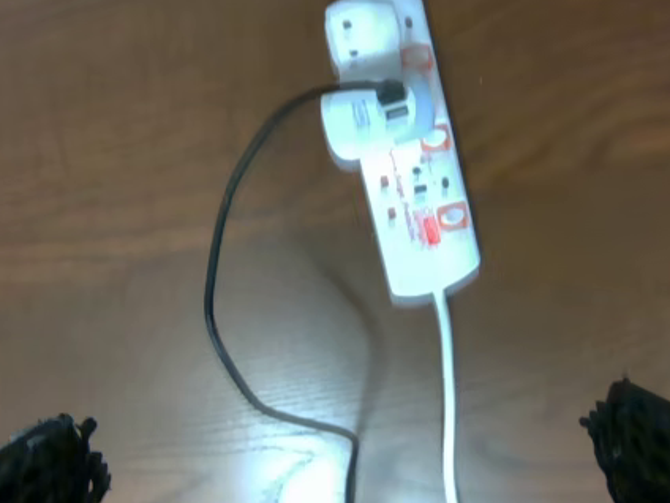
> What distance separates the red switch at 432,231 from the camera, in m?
About 0.351 m.
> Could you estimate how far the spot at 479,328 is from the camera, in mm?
That's 383 mm.
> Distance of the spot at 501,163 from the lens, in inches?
I'd say 14.6 in.
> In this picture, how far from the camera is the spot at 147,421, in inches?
It's about 16.3 in away.
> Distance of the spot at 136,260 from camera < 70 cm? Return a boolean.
True
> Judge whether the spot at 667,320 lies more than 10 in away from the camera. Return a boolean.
True
